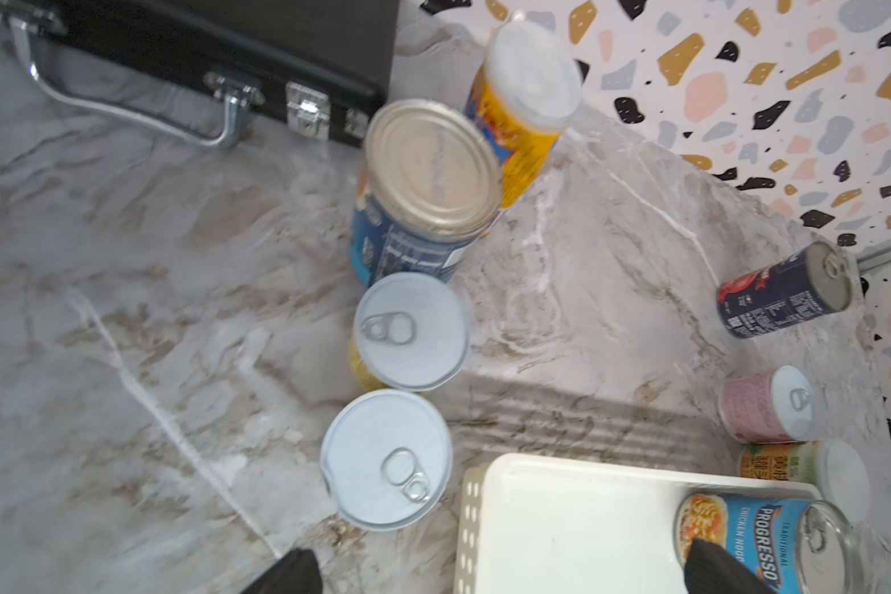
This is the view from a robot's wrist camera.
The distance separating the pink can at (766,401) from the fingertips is 404 mm.
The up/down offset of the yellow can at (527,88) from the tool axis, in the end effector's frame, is 113 mm up.
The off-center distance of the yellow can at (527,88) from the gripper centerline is 14 mm right.
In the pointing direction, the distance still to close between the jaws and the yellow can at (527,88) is 201 mm.
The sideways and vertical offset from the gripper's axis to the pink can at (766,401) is 271 mm right and 136 mm down.
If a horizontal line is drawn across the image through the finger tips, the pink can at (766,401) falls above it.
